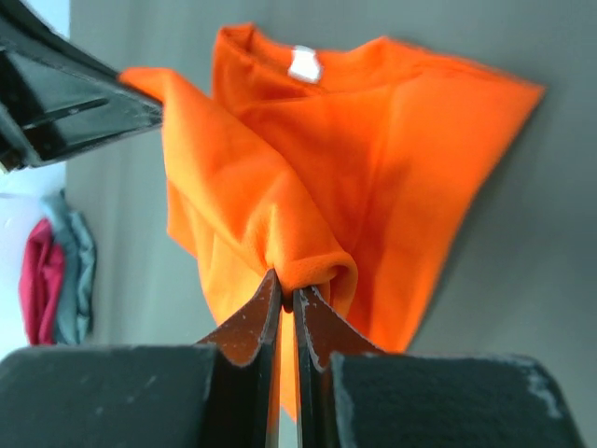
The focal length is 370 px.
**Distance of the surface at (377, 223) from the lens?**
~20.3 cm

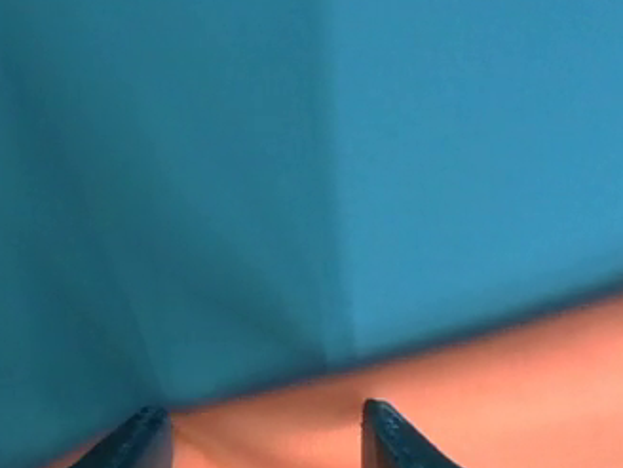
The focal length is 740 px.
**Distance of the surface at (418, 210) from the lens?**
~14.4 cm

